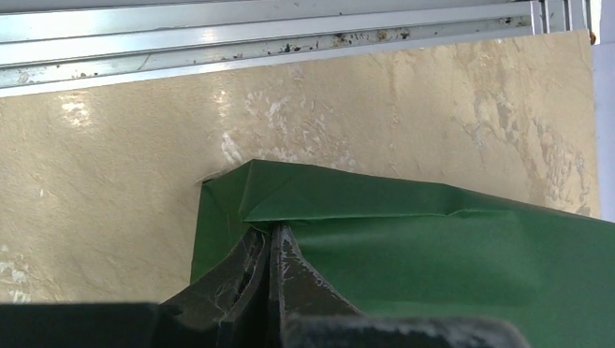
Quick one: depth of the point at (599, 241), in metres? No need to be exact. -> 0.22 metres
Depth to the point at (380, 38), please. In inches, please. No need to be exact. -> 11 inches
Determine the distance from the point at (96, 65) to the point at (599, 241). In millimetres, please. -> 276 millimetres
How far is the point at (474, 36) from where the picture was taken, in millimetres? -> 296 millimetres
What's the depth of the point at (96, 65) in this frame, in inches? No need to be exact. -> 8 inches
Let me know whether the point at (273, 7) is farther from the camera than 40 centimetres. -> No
